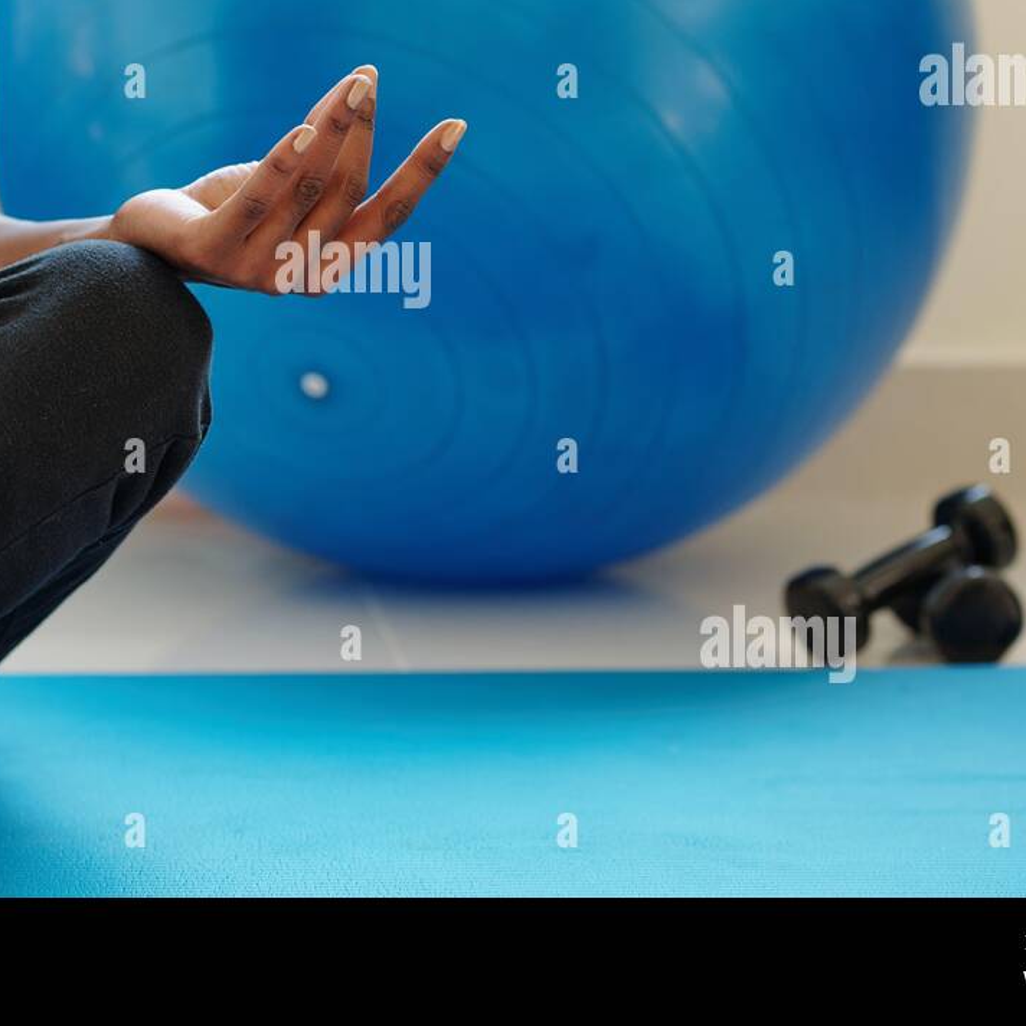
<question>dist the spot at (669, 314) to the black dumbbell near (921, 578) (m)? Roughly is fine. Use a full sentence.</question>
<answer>The black dumbbell near (921, 578) lies at a distance from the spot at (669, 314) of about 0.3 meters.</answer>
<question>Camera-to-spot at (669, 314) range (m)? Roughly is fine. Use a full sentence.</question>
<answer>The distance between the lens and the spot at (669, 314) is 2.0 meters.</answer>
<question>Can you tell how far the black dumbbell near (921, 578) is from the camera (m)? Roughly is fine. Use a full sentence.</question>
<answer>The black dumbbell near (921, 578) appears at a camera distance of 2.2 meters.</answer>
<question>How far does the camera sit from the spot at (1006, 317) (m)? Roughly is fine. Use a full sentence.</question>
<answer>Measured from the camera, the spot at (1006, 317) is 2.7 meters away.</answer>
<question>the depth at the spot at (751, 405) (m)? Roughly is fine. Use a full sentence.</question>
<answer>The z-distance from the camera to the spot at (751, 405) is 2.0 meters.</answer>
